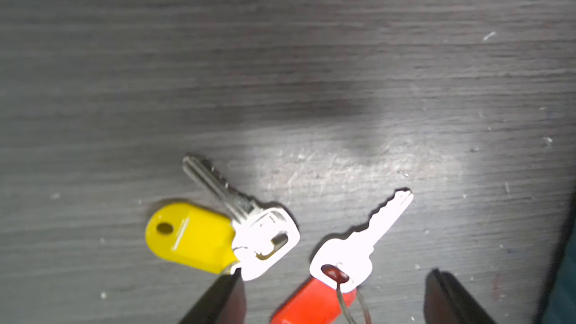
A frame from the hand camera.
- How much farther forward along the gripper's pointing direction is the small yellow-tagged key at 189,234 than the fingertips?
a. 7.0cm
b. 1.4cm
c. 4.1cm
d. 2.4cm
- d
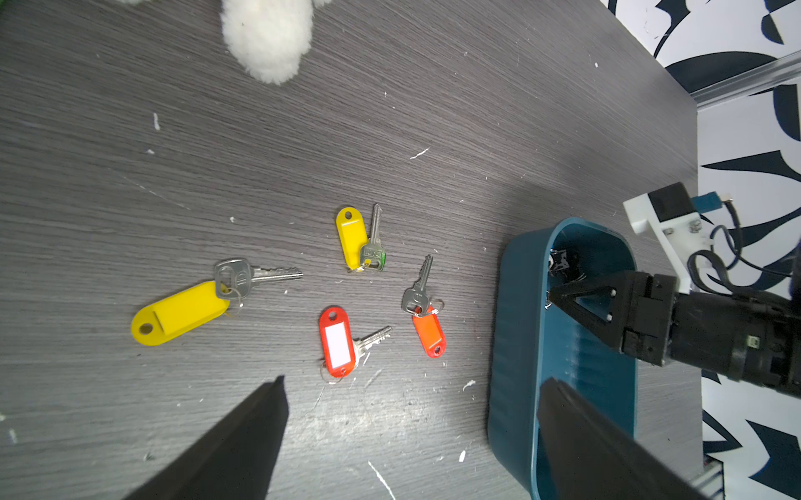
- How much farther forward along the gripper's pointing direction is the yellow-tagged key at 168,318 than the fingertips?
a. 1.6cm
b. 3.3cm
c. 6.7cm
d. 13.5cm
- c
